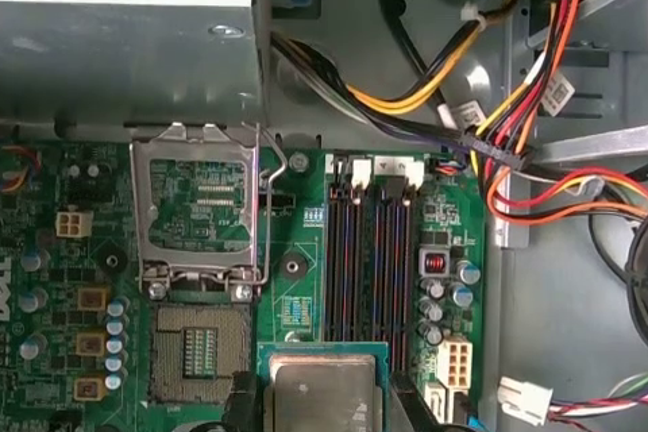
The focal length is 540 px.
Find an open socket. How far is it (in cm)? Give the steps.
Pixel: (200, 357)
Edges: (199, 402), (202, 303)
Apparent size = sqrt((202 - 199)^2 + (402 - 303)^2) = 99 px
Real size: about 4.1 cm
Depth = focal length * real size / apparent size = 540 * 4.1 / 99 = 22.4 cm
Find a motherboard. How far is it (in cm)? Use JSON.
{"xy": [29, 305], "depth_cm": 21.3}
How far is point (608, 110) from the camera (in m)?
0.231
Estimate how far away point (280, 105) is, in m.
0.234
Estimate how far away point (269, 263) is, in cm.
21.9
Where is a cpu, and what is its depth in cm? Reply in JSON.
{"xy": [320, 402], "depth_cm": 15.5}
